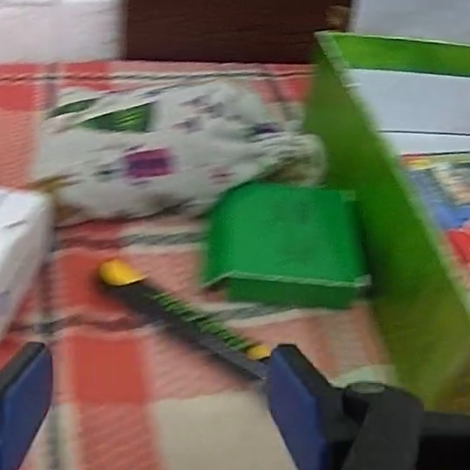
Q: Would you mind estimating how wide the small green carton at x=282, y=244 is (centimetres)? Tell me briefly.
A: The small green carton at x=282, y=244: about 6.9 centimetres.
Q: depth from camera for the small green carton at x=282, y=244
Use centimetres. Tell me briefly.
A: 27.7 centimetres.
